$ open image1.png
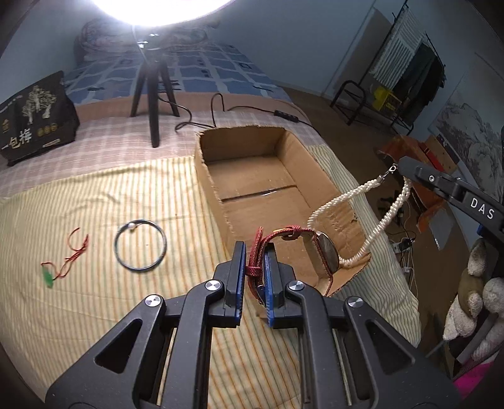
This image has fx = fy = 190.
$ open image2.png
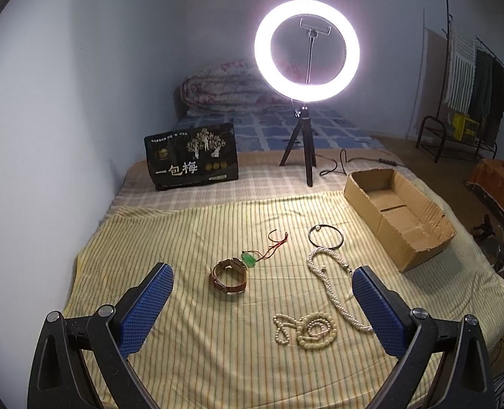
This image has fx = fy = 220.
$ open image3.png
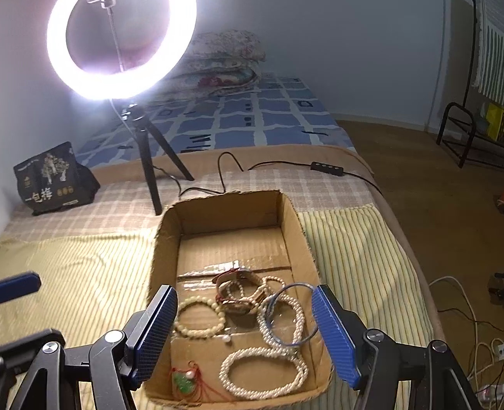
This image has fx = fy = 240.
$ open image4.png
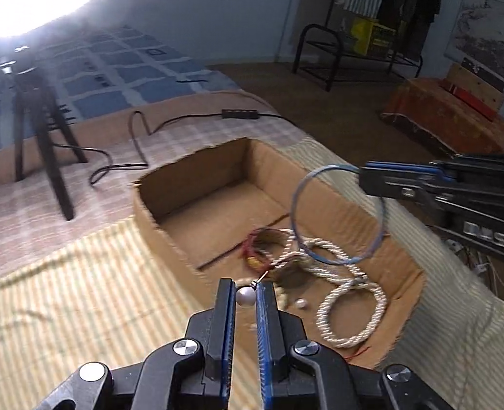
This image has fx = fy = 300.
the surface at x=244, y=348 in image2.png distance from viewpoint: 0.25 m
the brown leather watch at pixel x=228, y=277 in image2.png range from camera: 0.34 m
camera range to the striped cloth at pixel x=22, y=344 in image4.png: 0.19 m
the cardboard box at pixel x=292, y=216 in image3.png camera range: 0.30 m
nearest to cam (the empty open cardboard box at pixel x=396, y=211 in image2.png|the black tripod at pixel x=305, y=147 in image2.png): the empty open cardboard box
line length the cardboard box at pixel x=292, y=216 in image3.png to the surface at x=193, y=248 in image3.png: 0.15 m
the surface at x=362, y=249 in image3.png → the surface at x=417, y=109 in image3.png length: 1.83 m
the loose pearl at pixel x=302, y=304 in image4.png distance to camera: 0.27 m
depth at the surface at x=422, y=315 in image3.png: 0.23 m
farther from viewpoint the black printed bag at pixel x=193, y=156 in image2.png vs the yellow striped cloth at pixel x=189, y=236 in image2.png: the black printed bag
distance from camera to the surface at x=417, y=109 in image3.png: 1.45 m
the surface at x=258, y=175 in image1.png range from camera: 0.32 m
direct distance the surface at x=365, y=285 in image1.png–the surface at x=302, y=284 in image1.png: 0.27 m
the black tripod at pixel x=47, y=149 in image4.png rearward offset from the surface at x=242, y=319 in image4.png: 0.06 m
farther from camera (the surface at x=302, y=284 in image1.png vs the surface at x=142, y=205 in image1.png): the surface at x=142, y=205 in image1.png
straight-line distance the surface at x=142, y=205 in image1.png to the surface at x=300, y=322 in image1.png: 0.24 m
